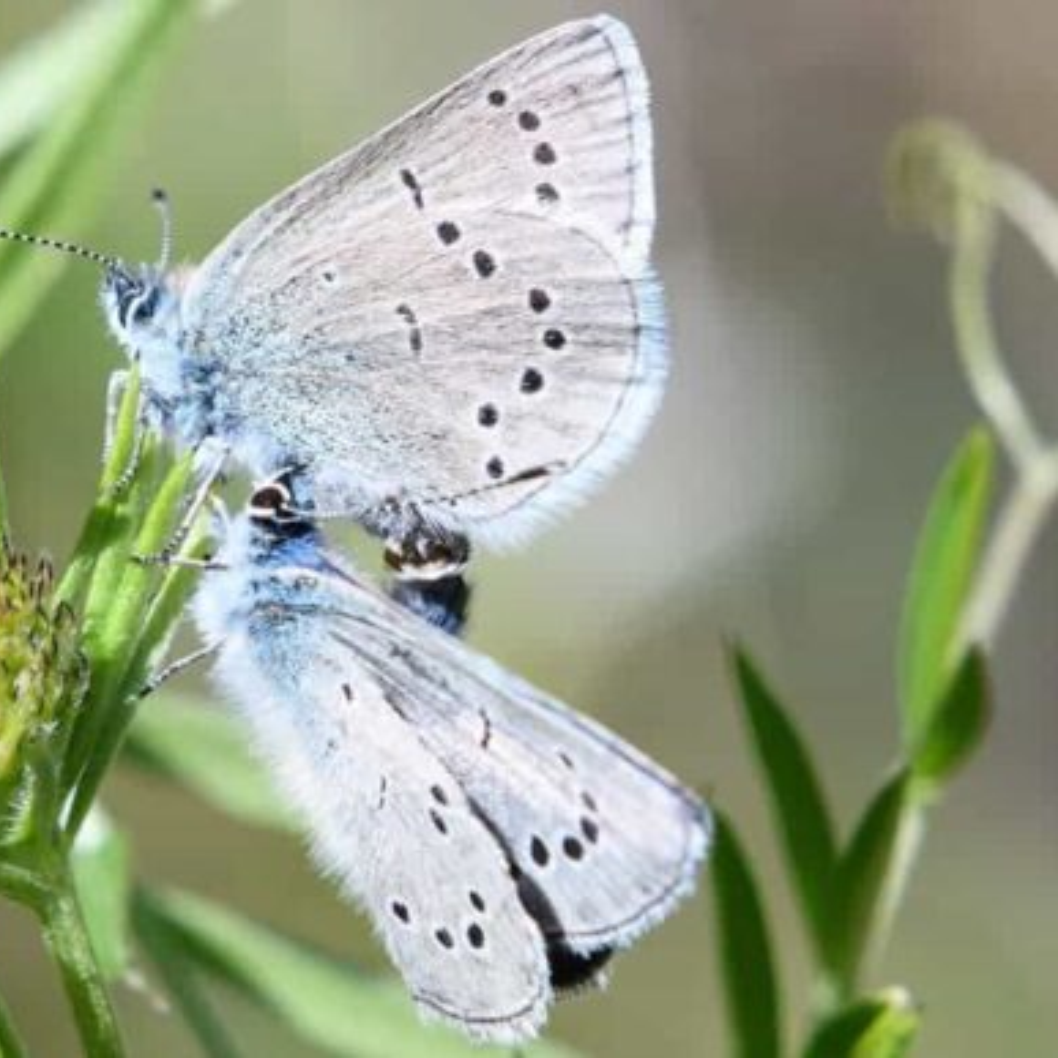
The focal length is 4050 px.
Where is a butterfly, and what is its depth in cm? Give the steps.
Location: (430, 307)
Endpoints: (184, 438), (649, 187)
Apparent span = √((649 - 184)² + (438 - 187)²) = 528 px
Real span ≈ 1.6 cm
Depth = focal length · real span / apparent span = 4050 · 1.6 / 528 = 12.3 cm
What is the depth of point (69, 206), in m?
0.133
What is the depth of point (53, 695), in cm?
10.3
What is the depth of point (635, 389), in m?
0.122
